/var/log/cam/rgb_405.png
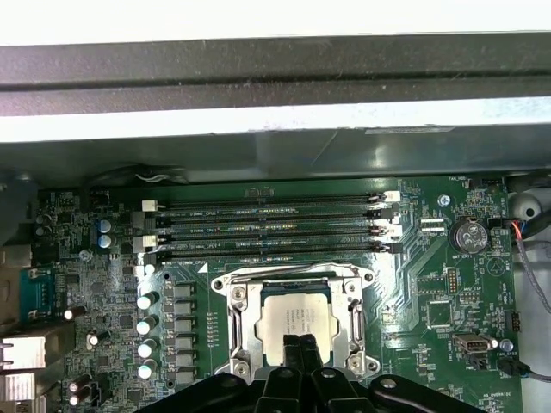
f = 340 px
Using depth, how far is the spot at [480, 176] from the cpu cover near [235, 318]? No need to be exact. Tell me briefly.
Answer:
approx 18 cm
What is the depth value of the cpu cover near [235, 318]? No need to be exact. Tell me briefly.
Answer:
About 21 cm from the camera.
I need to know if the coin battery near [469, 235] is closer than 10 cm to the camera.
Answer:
no
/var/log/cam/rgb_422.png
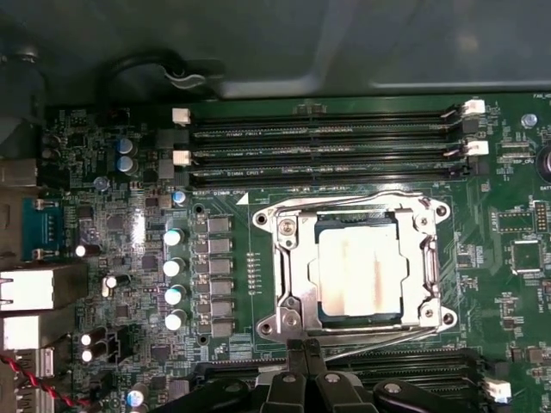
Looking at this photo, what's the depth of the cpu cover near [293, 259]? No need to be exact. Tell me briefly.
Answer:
Estimated at 17 cm.
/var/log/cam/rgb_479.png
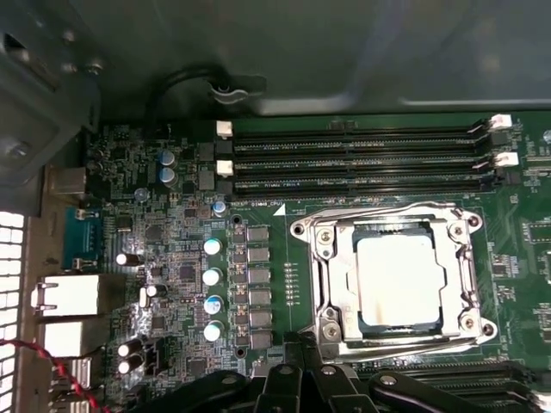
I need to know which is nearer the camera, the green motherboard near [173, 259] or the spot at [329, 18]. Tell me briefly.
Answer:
The spot at [329, 18] is in front.
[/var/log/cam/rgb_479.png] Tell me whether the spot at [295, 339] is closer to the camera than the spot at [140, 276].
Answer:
yes
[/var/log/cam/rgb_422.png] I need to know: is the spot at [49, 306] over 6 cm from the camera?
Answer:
yes
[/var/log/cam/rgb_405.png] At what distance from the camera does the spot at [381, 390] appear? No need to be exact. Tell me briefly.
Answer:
Roughly 10 cm from the viewpoint.
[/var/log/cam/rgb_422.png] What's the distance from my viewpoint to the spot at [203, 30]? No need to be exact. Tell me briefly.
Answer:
Approximately 13 cm.
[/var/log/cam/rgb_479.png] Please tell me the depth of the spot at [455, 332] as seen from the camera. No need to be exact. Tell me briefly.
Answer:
I'd estimate 17 cm.
